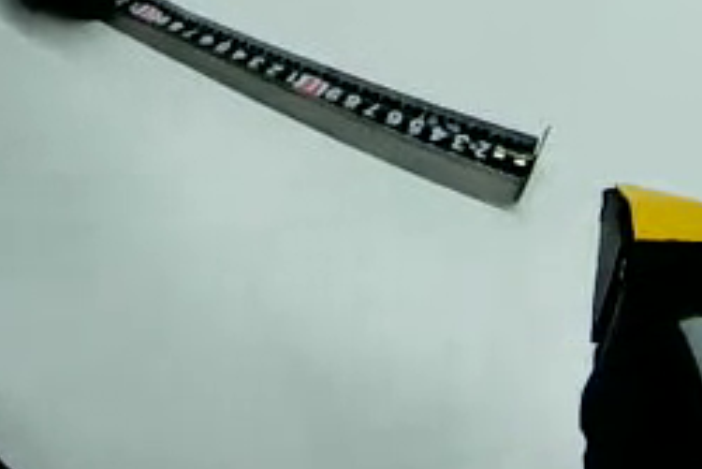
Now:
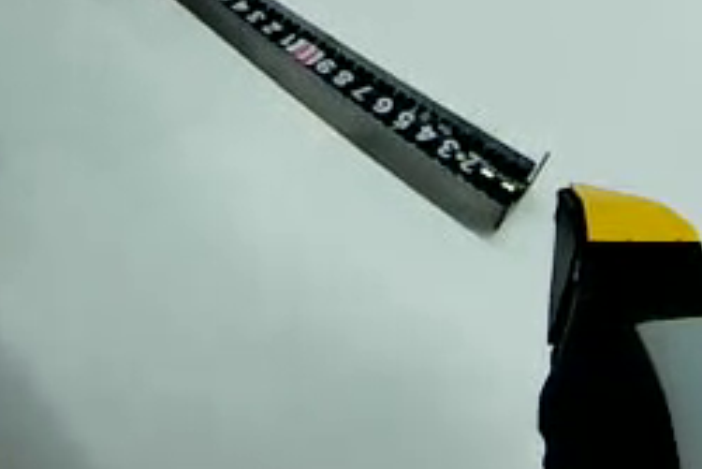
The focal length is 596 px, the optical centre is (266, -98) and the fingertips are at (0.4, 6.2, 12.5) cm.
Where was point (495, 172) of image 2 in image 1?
[505, 153]
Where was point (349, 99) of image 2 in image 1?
[362, 118]
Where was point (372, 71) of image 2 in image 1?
[377, 91]
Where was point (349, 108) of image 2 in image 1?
[363, 125]
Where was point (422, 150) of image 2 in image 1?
[438, 148]
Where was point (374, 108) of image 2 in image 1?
[387, 121]
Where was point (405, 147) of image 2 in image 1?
[421, 149]
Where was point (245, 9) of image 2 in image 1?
[244, 57]
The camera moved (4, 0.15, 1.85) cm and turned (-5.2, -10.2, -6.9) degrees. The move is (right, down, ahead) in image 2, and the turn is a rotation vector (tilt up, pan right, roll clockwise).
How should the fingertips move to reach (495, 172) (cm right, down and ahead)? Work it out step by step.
Same point in image 1: (505, 153)
Lens distortion: large, but it mostly cancels out here
With the camera's turn undone = (505, 153) rotated by (5.2, 10.2, 6.9) degrees = (595, 145)
Disparity in x = 595 - 495 = 100 px
Pixels from centre = 595 - 266 = 329 px
Depth = (focal length · move right - pixels from centre · move ahead) / disparity = (596 · 4 - 329 · 1.85) / 100 = (2384 - 608.65) / 100 = 1775.35 / 100 = 17.8 cm
Right of the camera ≈ 7.8 cm
Down from the camera ≈ 9.3 cm
From the fingertips = (right, down, depth) - fingertips = (7.8, 9.3, 17.8) - (0.4, 6.2, 12.5) = (7.4, 3.1, 5.3) cm
Is that point where the fingertips would close? no
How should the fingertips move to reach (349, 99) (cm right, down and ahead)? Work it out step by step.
Same point in image 1: (362, 118)
Lens distortion: small
With the camera's turn undone = (362, 118) rotated by (5.2, 10.2, 6.9) degrees = (446, 83)
Disparity in x = 446 - 349 = 97 px
Pixels from centre = 446 - 266 = 180 px
Depth = (focal length · move right - pixels from centre · move ahead) / disparity = (596 · 4 - 180 · 1.85) / 97 = (2384 - 333) / 97 = 2051 / 97 = 21.1 cm
Right of the camera ≈ 3.1 cm
Down from the camera ≈ 7.3 cm
From the fingertips = (right, down, depth) - fingertips = (3.1, 7.3, 21.1) - (0.4, 6.2, 12.5) = (2.7, 1.1, 8.6) cm
Is that point where the fingertips would close? no
